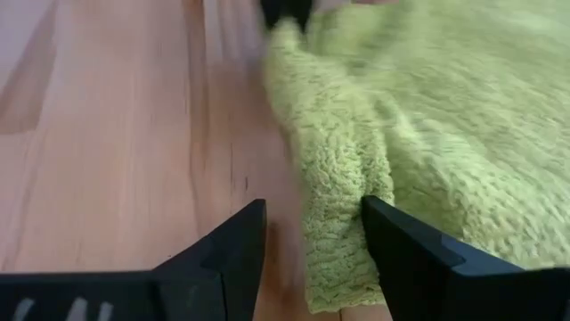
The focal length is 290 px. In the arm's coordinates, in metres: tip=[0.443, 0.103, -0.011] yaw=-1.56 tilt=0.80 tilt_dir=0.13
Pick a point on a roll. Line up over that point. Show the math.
Roll: pixel (343, 214)
Going straight down, the gripper lands at: (317, 210)
Error right in the picture ≈ 0.009 m
Error up in the picture ≈ -0.004 m
Picture right, in the arm's axes = (cos(yaw), sin(yaw)) = (cos(-1.56), sin(-1.56)) = (0.011, -1.000)
Picture up, in the arm's axes = (-sin(yaw), cos(yaw)) = (1.000, 0.011)
Move = error right × picture right + error up × picture up = 0.009 × (0.011, -1.000) + (-0.004) × (1.000, 0.011) = (-0.004, -0.009) m
Target = tip + move = (0.443, 0.103) + (-0.004, -0.009) = (0.439, 0.094) m
Length of the move = √((-0.004)² + (-0.009)²) = 0.010 m
Already lined up (within 0.02 m)? 0.010 < 0.02, so yes
